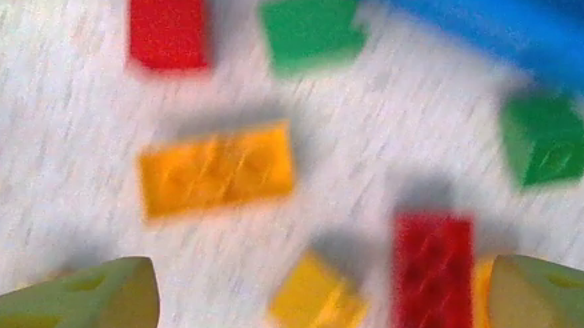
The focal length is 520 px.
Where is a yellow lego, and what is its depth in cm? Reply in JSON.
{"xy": [318, 310], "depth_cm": 20.7}
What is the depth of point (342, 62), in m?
0.245
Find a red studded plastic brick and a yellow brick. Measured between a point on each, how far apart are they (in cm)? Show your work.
Red studded plastic brick: pixel (434, 243), depth: about 22.1 cm
Yellow brick: pixel (231, 170), depth: about 22.2 cm
Offset across the image: about 9.2 cm
Depth offset = 22.2 - 22.1 = 0.1 cm
Straight-line distance = sqrt(offset across the image^2 + depth offset^2) = sqrt(9.2^2 + 0.1^2) = 9.2 cm
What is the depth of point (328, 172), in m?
0.243
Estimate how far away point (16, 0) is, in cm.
24.7
